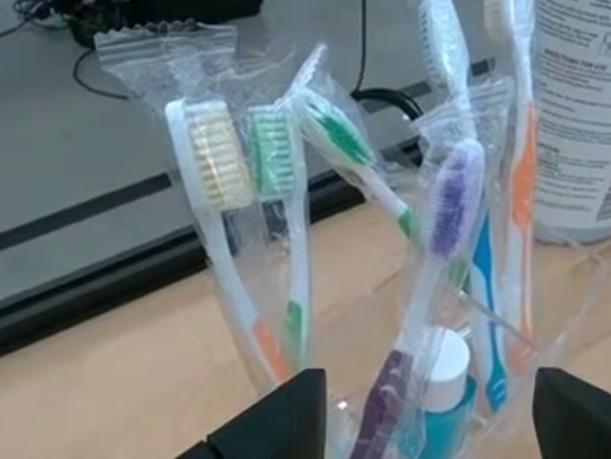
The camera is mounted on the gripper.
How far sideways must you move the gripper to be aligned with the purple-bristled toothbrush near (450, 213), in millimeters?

right: 13 millimeters

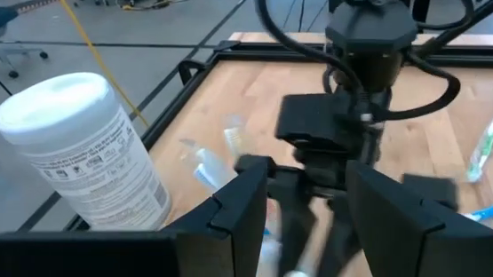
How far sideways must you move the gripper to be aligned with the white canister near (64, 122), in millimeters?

left: 213 millimeters

